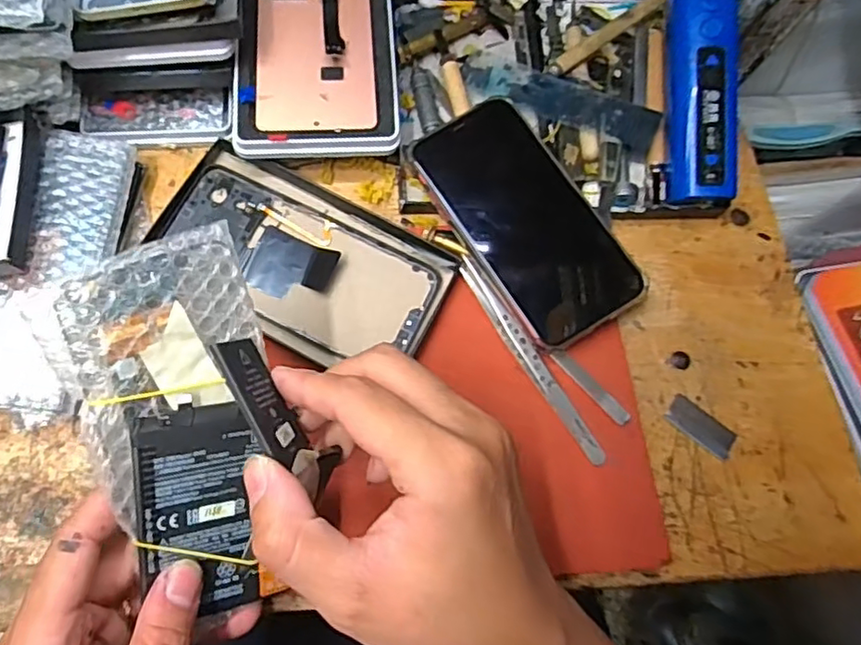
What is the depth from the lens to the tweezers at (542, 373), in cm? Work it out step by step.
Edges: (462, 259), (600, 465)
Physical size across the line of sight ≈ 14.0 cm
Apparent size = sqrt((600 - 462)^2 + (465 - 259)^2) = 248 px
Focal length ≈ 620 px
Distance = focal length * physical size / apparent size = 620 * 14.0 / 248 = 35.0 cm
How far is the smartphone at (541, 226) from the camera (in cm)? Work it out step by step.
Edges: (449, 121), (604, 324)
Physical size across the line of sight ≈ 15.0 cm
Apparent size = sqrt((604 - 449)^2 + (324 - 121)^2) = 255 px
Distance = focal length * physical size / apparent size = 620 * 15.0 / 255 = 36.5 cm
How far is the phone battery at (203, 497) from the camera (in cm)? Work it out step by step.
Edges: (189, 405), (203, 618)
Physical size across the line of sight ≈ 9.0 cm
Apparent size = sqrt((203 - 189)^2 + (618 - 405)^2) = 213 px
Distance = focal length * physical size / apparent size = 620 * 9.0 / 213 = 26.2 cm
